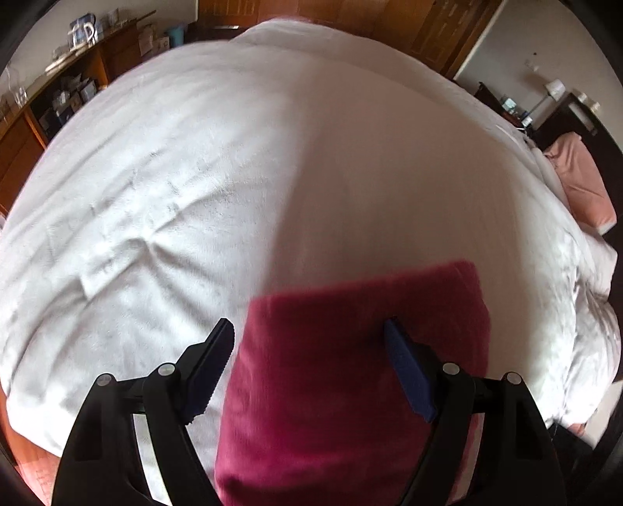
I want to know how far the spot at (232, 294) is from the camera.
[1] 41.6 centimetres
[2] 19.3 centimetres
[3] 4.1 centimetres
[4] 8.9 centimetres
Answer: 2
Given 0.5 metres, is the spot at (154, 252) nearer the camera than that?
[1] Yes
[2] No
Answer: 1
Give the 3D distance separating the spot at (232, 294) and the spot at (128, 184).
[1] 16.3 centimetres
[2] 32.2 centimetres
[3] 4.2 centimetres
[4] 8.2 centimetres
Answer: 1
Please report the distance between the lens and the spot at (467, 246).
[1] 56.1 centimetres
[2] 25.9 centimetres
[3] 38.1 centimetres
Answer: 2
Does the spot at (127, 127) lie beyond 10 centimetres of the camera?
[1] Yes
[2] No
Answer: 1
